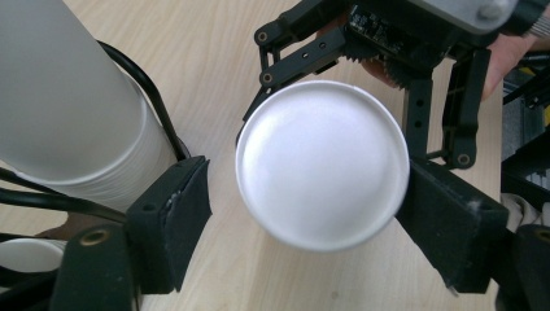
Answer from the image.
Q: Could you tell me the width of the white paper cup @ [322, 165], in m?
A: 0.053 meters.
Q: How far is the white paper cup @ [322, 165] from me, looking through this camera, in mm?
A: 88 millimeters.
